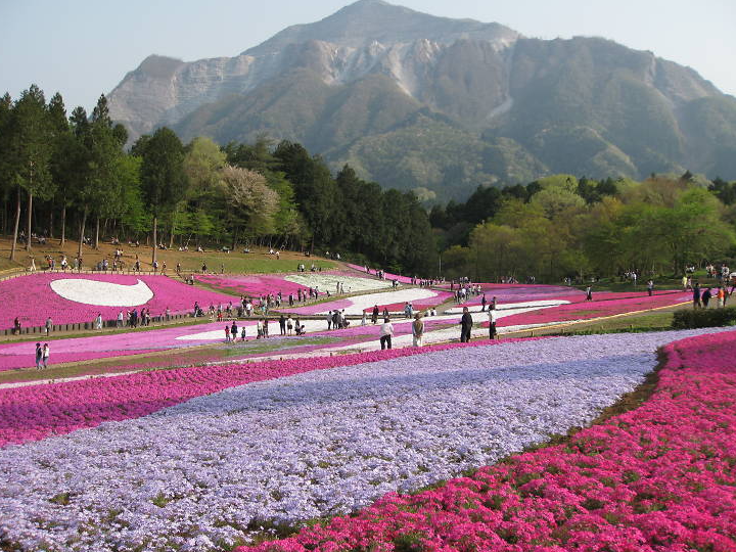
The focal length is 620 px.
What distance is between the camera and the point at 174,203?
245 feet

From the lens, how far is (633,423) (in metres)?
13.9

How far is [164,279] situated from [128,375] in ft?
127

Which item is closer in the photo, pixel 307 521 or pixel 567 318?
pixel 307 521

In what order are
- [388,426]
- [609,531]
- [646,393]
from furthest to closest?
[646,393] → [388,426] → [609,531]

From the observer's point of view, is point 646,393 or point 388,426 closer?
point 388,426

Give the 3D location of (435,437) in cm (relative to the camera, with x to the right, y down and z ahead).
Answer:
(148, 350, 1346)

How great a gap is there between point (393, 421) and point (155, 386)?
10.9 metres

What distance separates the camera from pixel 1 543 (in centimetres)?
876

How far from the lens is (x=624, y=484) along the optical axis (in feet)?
34.8

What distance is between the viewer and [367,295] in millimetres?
72621

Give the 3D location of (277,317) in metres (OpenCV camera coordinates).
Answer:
(-7.48, 3.43, 51.27)

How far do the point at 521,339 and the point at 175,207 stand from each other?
56160 mm

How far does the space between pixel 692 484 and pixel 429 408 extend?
6730mm

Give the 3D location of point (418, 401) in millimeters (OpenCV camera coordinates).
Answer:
(1362, 3373, 16661)

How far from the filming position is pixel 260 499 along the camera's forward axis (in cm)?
1034

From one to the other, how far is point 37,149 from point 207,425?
2083 inches

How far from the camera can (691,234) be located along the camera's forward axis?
69014mm

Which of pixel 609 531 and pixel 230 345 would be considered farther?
pixel 230 345

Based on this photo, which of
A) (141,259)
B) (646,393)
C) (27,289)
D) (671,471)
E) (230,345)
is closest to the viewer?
(671,471)

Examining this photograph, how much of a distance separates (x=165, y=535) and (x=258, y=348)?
25.1 m

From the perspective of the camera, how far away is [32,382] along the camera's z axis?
25.0 m

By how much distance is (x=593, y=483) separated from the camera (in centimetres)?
1050
